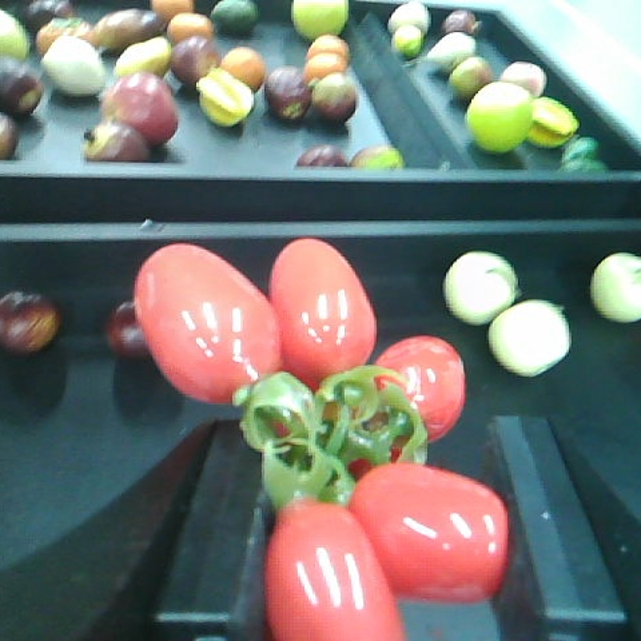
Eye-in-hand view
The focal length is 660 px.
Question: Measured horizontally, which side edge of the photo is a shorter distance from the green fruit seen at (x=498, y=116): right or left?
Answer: right

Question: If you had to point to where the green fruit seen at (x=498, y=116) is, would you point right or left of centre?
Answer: right

